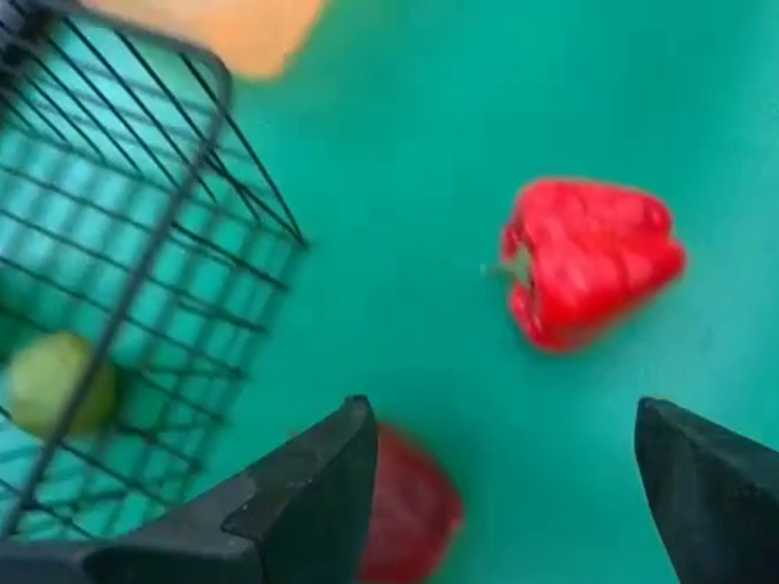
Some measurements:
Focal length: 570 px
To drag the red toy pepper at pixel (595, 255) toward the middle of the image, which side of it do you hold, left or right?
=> left
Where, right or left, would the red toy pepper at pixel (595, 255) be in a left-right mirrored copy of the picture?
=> left
